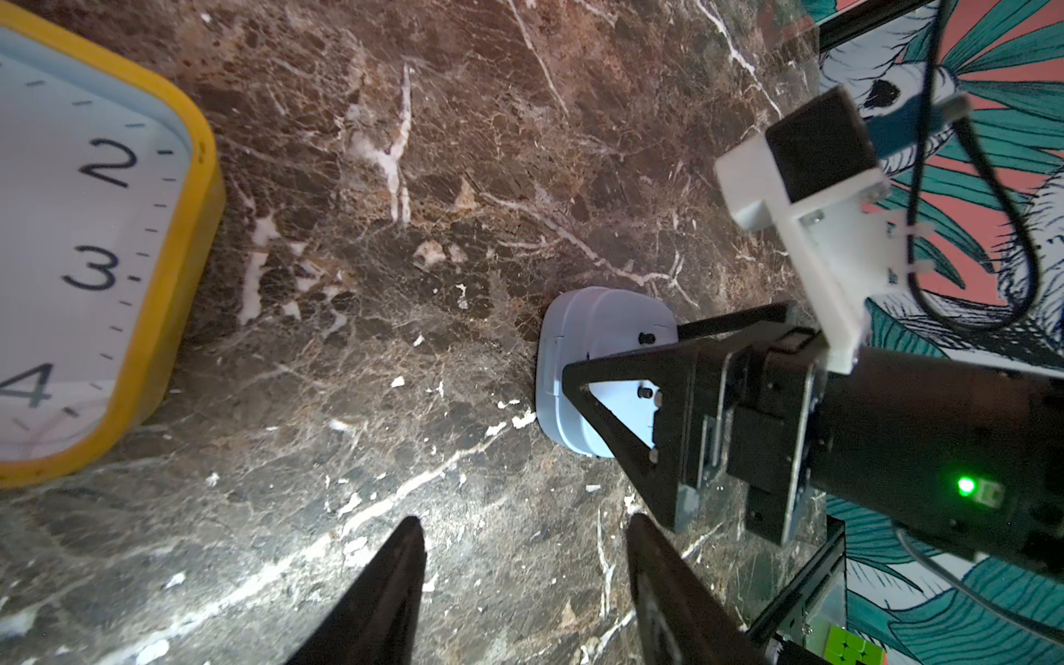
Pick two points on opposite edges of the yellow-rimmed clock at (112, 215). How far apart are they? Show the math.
Actual size ≈ 9.0 cm
Edges: (112, 52), (112, 446)
Size in the image = 446 - 52 = 394 px
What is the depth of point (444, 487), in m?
0.19
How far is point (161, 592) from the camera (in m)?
0.12
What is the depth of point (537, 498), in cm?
22.2
